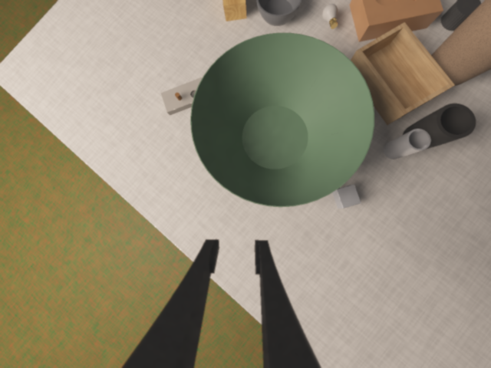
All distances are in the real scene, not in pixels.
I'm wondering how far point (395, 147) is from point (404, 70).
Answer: 14.8cm
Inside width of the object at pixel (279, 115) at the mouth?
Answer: 23.6cm
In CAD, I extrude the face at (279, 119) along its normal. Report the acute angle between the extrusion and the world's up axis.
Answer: 0 degrees
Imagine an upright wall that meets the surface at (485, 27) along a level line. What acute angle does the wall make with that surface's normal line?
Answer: 86 degrees
